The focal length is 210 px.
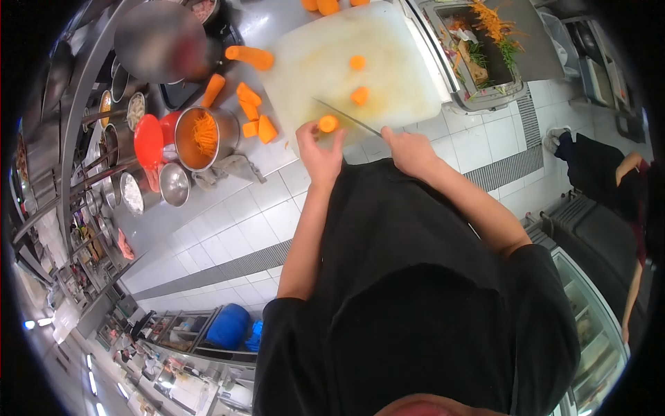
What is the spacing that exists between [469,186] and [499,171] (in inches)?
57.06

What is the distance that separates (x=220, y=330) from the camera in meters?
1.842

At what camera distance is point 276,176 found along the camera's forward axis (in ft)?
5.078

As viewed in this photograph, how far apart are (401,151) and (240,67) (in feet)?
1.724

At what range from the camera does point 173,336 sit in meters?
2.022

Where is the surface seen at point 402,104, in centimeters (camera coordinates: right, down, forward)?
(16.3, -26.3, 44.0)

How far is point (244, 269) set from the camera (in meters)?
2.035

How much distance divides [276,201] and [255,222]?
1.009 ft

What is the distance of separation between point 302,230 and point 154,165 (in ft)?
1.574

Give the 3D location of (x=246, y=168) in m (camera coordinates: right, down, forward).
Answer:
(-0.256, -0.136, 0.579)

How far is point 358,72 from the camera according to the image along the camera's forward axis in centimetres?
41.9

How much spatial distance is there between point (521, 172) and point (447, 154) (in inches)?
32.00

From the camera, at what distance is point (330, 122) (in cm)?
43.3

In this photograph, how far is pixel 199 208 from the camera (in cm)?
166.8

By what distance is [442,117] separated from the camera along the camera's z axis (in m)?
1.201

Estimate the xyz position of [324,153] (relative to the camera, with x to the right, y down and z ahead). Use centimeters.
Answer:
(-2.0, -12.7, 43.2)

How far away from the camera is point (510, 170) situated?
4.168 feet

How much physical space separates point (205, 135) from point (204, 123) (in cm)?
4.0
